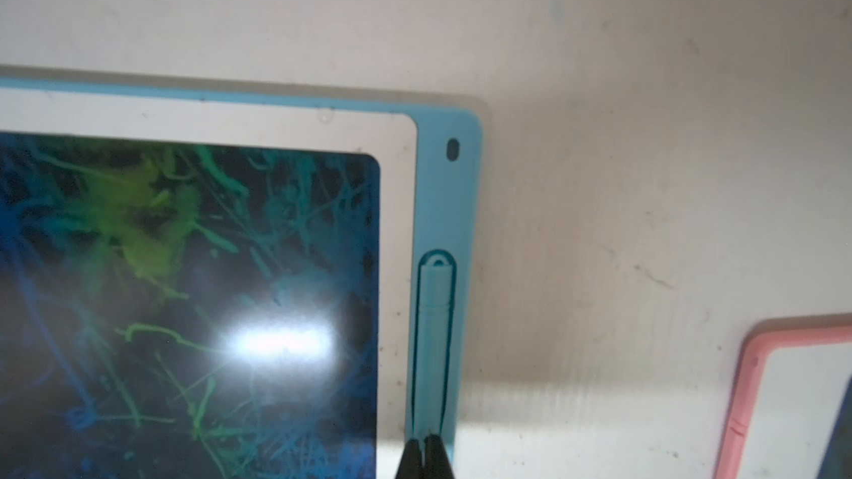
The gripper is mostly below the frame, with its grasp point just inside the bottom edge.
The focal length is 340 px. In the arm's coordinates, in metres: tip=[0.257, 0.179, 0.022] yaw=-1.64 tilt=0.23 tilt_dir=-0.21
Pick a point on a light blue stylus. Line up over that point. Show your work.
Light blue stylus: at (433, 336)
Going straight down, the gripper lands at: (414, 432)
Gap right in the image ≈ 0.006 m
Gap up in the image ≈ 0.030 m
Image right, in the arm's axes = (cos(yaw), sin(yaw)) = (cos(-1.64), sin(-1.64)) = (-0.069, -0.998)
Image up, in the arm's axes = (-sin(yaw), cos(yaw)) = (0.998, -0.069)
Move = gap right × image right + gap up × image up = 0.006 × (-0.069, -0.998) + 0.030 × (0.998, -0.069) = (0.030, -0.008) m
Goal = tip + move = (0.257, 0.179) + (0.030, -0.008) = (0.287, 0.171) m
Distance to move = √(0.030² + (-0.008)²) = 0.031 m
Already lined up (within 0.02 m)? 0.031 ≥ 0.02, so no
